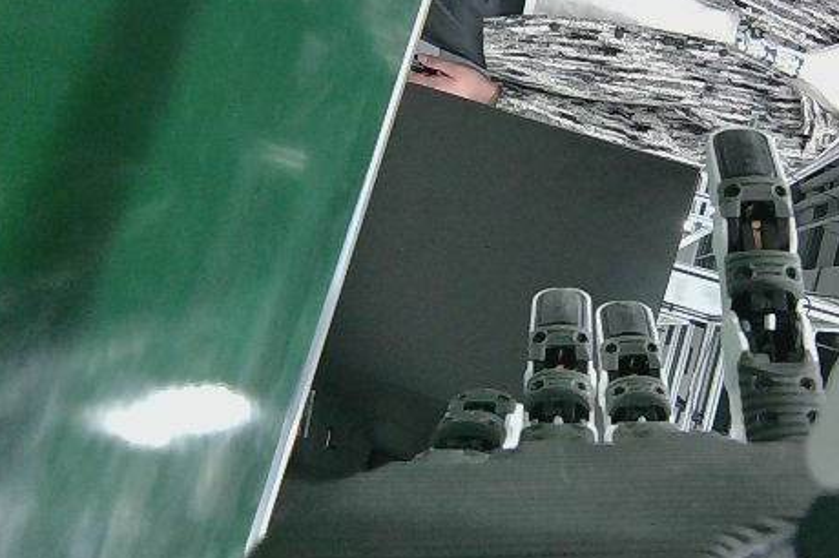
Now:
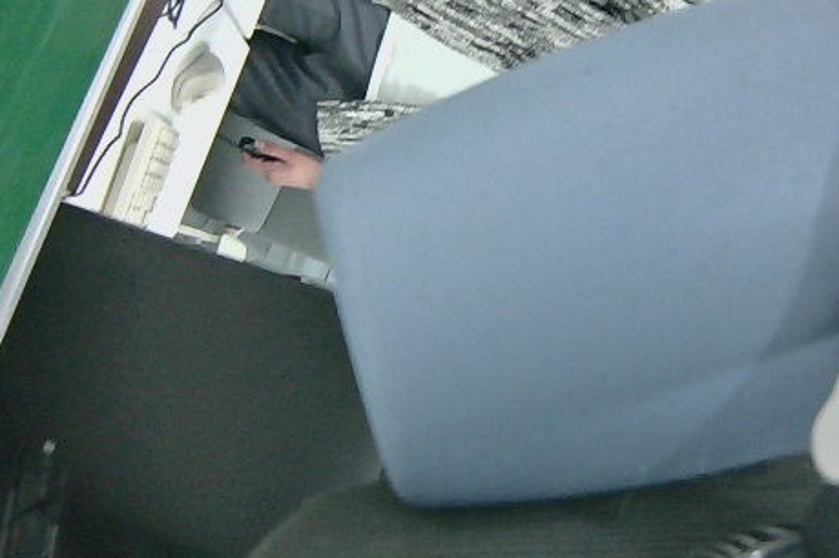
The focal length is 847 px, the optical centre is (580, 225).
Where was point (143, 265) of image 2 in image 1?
[399, 125]
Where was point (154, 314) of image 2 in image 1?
[411, 176]
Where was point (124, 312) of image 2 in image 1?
[381, 175]
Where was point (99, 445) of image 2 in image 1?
[357, 312]
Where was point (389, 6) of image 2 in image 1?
out of view
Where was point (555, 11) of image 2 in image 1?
out of view
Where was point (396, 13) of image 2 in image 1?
out of view
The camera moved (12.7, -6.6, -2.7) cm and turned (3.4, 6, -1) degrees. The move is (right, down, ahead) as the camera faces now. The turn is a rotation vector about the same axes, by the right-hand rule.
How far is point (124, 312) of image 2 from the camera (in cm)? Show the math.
Same point in image 1: (381, 175)
Lens distortion: small
Corrected for the turn = (381, 175) rotated by (-3.4, -6, 1) degrees = (286, 220)
Shift in x = 286 − 124 = 162 px
Pixels from centre = 286 − 580 = -294 px
Depth = (focal length × move right − pixels from centre × move ahead) / shift = (847 × 12.7 − (-294) × (-2.7)) / 162 = (10756.9 − 793.8) / 162 = 9963.1 / 162 = 61.5 cm
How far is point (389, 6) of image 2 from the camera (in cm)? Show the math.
Same point in image 1: out of view, so can't triangulate
Depth by eye ≈ 137.6 cm
